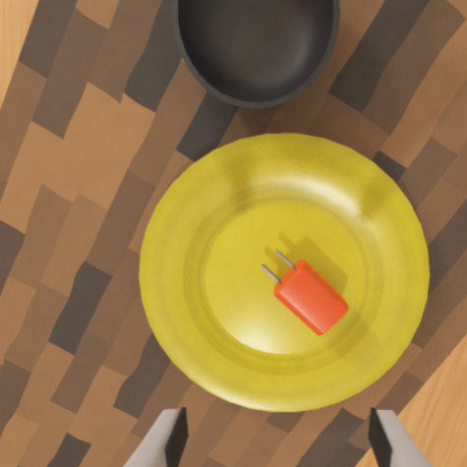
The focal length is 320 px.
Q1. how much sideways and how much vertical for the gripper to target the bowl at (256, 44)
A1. left by 1.3 cm, then up by 15.1 cm

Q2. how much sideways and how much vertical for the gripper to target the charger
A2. right by 1.8 cm, then up by 1.4 cm

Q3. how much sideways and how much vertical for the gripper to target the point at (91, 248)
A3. left by 12.4 cm, then up by 3.5 cm

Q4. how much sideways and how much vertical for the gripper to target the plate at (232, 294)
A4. left by 3.0 cm, then up by 0.6 cm

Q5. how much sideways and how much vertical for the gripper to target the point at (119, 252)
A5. left by 10.6 cm, then up by 3.3 cm

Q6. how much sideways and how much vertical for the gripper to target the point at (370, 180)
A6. right by 5.3 cm, then up by 7.9 cm

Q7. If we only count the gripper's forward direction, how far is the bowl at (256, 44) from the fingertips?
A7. approx. 11.5 cm

